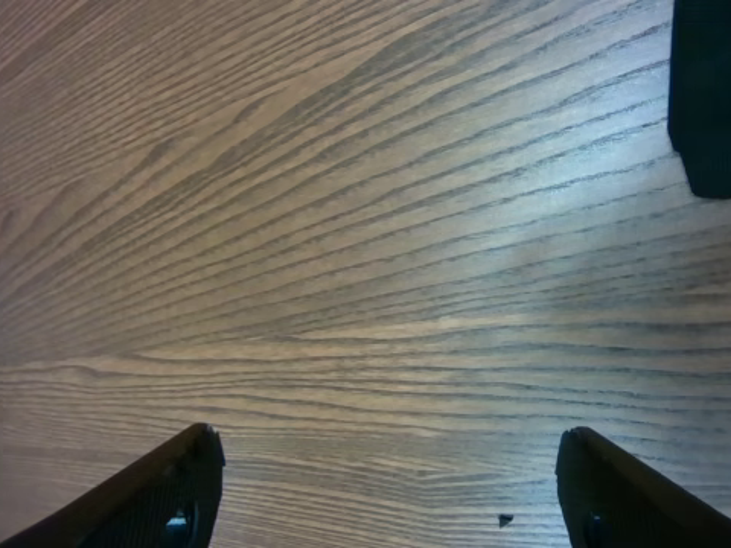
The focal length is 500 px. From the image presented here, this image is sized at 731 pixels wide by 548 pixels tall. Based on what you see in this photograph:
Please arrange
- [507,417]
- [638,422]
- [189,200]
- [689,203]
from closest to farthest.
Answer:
[689,203] → [638,422] → [507,417] → [189,200]

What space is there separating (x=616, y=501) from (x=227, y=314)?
0.242 metres

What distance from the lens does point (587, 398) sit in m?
0.190

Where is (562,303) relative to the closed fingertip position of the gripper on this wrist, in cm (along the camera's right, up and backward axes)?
(7.3, 2.3, -9.4)

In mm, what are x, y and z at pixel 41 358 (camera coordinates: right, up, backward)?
(-255, -67, -399)

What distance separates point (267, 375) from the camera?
0.277 m

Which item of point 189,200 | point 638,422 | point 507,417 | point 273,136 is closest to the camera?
point 638,422

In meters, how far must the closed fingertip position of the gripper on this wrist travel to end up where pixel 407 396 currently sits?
0.141

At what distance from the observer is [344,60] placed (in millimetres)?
218

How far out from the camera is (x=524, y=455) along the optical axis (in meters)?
0.208

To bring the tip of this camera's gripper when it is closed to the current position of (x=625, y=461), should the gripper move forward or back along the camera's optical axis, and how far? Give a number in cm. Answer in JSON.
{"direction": "back", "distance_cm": 2.2}

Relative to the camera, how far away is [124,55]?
0.947 feet

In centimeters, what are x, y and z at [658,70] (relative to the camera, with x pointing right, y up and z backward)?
(9.8, 6.8, -15.9)

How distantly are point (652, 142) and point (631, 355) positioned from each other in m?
0.077

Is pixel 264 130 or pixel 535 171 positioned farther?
pixel 264 130

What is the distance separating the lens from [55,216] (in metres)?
0.354

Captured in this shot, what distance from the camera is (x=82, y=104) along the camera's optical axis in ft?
1.037

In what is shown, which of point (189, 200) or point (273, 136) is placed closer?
point (273, 136)

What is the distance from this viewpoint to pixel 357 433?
9.93 inches

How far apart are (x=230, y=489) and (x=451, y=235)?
0.718 feet

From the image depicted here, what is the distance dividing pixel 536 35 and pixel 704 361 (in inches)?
5.16

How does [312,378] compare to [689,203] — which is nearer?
[689,203]

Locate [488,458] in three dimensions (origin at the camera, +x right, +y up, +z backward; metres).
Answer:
(0.055, -0.082, -0.217)

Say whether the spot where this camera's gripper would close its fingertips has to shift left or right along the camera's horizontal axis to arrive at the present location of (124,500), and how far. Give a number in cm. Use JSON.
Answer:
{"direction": "left", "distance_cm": 3.6}

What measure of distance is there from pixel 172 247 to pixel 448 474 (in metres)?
0.200

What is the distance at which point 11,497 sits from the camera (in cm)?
47.5
